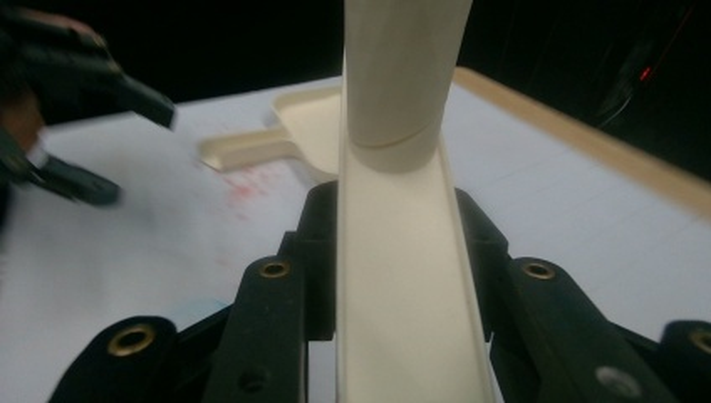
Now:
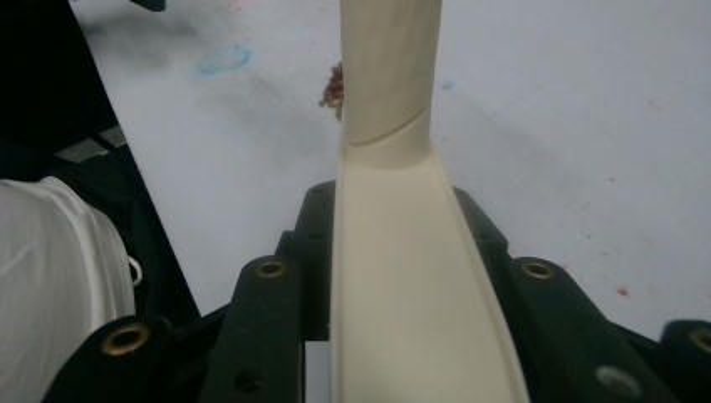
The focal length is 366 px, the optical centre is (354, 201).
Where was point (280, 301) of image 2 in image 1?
on the gripper
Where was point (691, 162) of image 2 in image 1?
out of view
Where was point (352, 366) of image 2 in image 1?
moved
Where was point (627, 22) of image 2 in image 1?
out of view
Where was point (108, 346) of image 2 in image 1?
on the gripper
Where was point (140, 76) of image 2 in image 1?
[48, 343]
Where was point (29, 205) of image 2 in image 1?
out of view
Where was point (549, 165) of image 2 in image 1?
out of view
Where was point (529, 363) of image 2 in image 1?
on the gripper
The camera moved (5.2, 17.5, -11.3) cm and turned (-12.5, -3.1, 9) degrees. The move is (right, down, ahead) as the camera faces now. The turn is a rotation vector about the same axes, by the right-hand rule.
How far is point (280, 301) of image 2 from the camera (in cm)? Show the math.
Match in image 1: it moves with the camera, so can't triangulate
Depth ≈ 6.3 cm
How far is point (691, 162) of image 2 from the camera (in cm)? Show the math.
Match in image 1: out of view, so can't triangulate
Depth ≈ 21.7 cm
